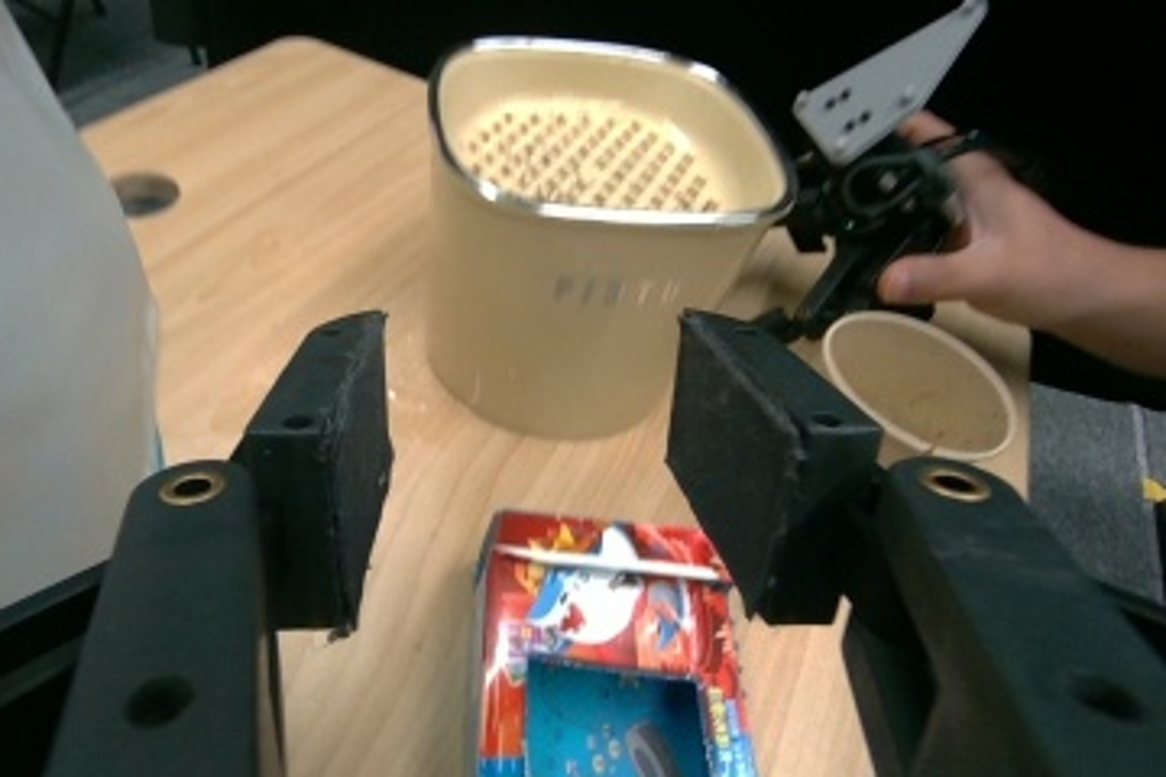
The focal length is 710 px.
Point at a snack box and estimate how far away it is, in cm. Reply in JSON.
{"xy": [607, 662], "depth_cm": 23.6}
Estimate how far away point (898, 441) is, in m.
0.257
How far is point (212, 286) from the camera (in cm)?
38.7
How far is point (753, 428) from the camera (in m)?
0.086
